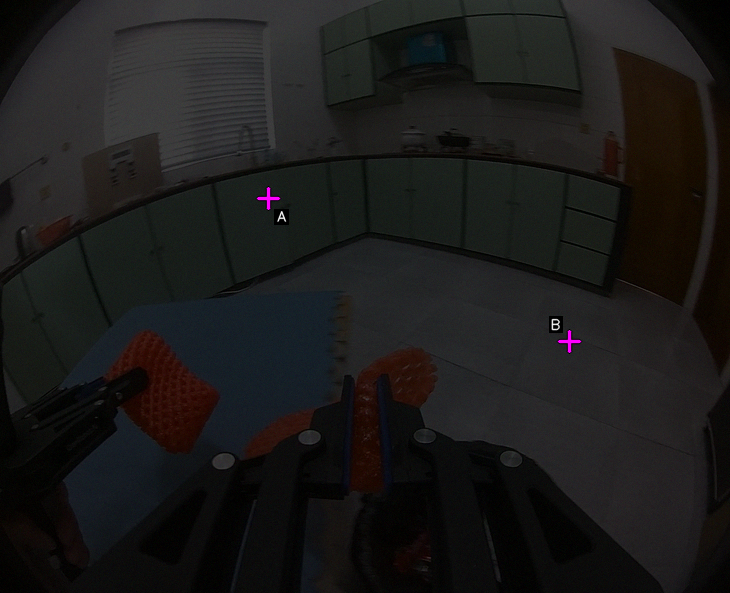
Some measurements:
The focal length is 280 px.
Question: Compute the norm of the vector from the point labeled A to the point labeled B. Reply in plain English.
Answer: Roughly 1.94 meters in a straight line.

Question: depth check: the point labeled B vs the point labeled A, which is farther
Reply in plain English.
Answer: The point labeled A is more distant.

